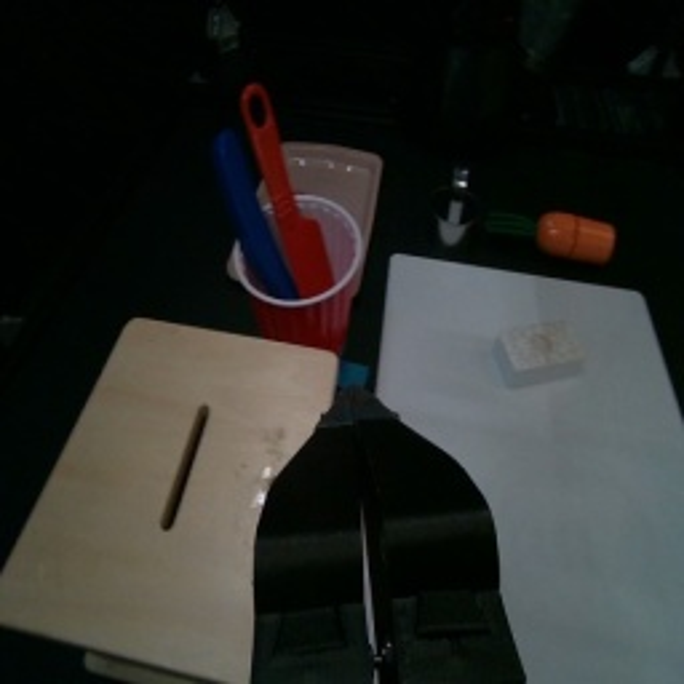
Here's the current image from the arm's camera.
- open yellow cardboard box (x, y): Not in this picture.
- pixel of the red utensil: (316, 255)
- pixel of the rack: Rack not found.
